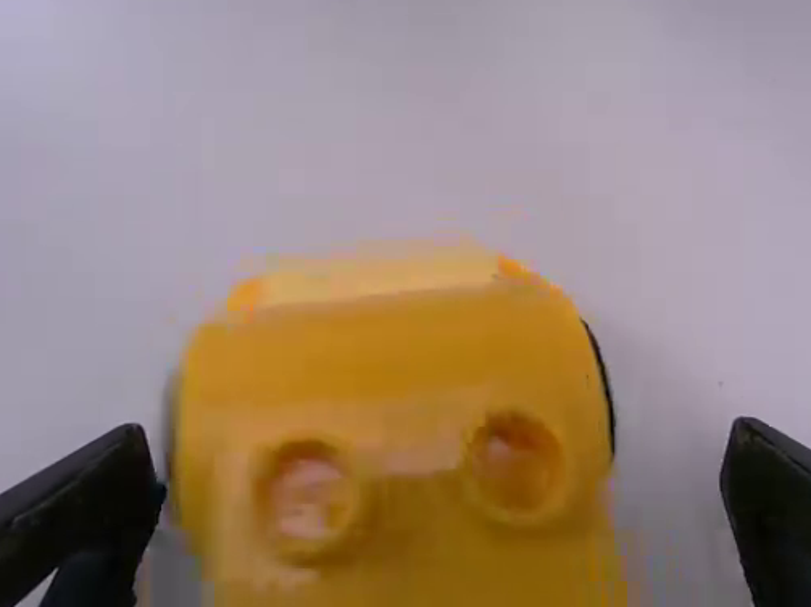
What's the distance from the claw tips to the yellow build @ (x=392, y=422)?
0.024 metres
